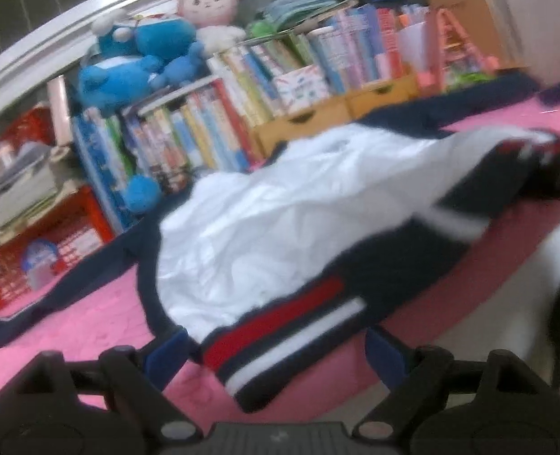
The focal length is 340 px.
At what distance from the camera does the pink table cover at 90,319 appear? [inches] Number only. -> 11.8
Say the depth of point 128,76. [inches] Number only. -> 24.2
Checking: how far is point 129,195 from point 41,22? [inches] Number only. -> 25.8
What is the distance between the camera and the red basket at 96,216? [inches] Number only. -> 24.1
Depth of point 129,195 from the viewer? [inches] Number only. -> 24.1
Point 83,15 is how far from the camera? [inches] Number only. -> 25.3
How far away from the viewer does point 248,84 sit? [inches] Number only. -> 29.2
What's the depth of point 282,32 in this frame? [inches] Number only. -> 29.2
